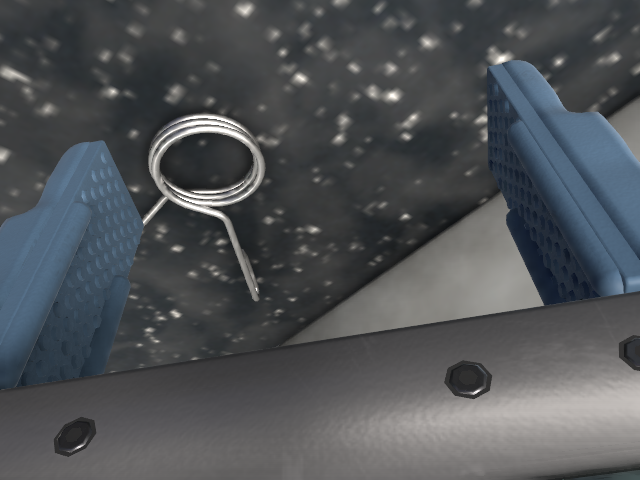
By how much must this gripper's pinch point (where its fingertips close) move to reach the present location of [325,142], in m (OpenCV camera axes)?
(0.008, -0.031, 0.171)

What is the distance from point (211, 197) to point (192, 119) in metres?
0.056

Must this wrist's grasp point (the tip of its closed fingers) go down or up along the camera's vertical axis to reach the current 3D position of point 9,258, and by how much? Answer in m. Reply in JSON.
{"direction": "down", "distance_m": 0.026}

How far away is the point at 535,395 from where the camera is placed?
58 mm

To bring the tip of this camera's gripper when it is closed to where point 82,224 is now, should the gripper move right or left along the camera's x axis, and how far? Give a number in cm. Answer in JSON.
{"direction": "left", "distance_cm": 4.5}

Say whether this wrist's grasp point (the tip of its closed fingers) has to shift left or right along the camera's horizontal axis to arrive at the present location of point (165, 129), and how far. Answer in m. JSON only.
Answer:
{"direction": "left", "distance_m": 0.073}

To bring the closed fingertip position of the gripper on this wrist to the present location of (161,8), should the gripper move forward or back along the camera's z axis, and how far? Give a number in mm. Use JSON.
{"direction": "forward", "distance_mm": 102}

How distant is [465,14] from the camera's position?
272 millimetres

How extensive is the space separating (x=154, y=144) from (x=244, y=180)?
5.6cm

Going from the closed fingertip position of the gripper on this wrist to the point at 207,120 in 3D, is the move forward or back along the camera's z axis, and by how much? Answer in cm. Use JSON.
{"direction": "forward", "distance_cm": 14.1}

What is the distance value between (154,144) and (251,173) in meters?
0.054

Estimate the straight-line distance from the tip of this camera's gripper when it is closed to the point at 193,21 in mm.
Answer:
140

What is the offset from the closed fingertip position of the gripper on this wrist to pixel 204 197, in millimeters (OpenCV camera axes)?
(-61, -1, 183)

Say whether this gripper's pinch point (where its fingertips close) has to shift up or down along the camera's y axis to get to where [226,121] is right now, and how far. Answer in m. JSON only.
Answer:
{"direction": "up", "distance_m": 0.037}

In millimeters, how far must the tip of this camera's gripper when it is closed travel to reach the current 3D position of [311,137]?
171

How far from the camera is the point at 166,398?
0.067 m

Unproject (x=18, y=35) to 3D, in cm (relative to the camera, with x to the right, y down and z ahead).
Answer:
(-13.1, -8.9, 25.6)

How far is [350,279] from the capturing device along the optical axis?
0.429 metres

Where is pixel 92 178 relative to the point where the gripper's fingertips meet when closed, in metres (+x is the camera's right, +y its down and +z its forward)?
(-0.048, 0.008, -0.014)

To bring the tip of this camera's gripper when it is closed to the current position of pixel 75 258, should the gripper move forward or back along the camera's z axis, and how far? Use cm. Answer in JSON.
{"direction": "back", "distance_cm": 3.0}
